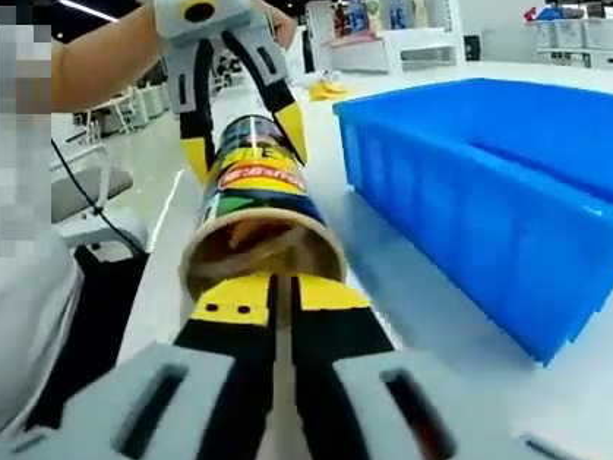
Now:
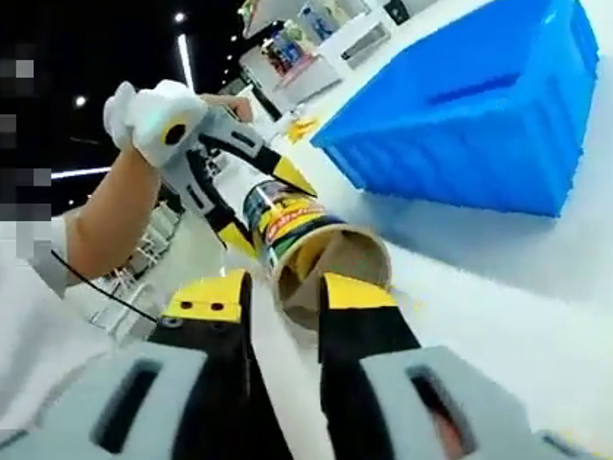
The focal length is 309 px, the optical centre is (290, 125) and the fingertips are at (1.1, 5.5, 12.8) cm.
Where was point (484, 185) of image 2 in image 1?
[492, 272]
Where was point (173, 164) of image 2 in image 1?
[180, 44]
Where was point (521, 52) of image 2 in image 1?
[599, 160]
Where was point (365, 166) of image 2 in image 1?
[374, 166]
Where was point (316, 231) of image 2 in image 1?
[279, 211]
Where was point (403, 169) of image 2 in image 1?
[414, 197]
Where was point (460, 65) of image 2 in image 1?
[522, 129]
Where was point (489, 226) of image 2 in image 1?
[469, 326]
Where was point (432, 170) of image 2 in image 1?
[446, 219]
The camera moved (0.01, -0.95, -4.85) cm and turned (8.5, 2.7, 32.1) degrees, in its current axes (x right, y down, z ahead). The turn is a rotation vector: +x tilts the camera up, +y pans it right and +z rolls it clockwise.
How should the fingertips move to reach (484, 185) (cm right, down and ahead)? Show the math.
Same point in image 1: (492, 272)
Lens distortion: too large to triangulate
Estimated depth ≈ 13.8 cm
Right of the camera ≈ 10.3 cm
Down from the camera ≈ 3.2 cm
Offset = (right, down, depth) − fingertips = (10.3, 3.2, 13.8) − (1.1, 5.5, 12.8) = (9.2, -2.3, 1.0) cm
Would the fingertips close on that exact spot? no
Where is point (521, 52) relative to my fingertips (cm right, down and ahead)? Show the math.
Same point in image 1: (599, 160)
Lens distortion: too large to triangulate
Estimated depth ≈ 20.7 cm
Right of the camera ≈ 20.0 cm
Down from the camera ≈ -6.3 cm
Offset = (right, down, depth) − fingertips = (20.0, -6.3, 20.7) − (1.1, 5.5, 12.8) = (18.9, -11.8, 7.9) cm
Would the fingertips close on that exact spot? no
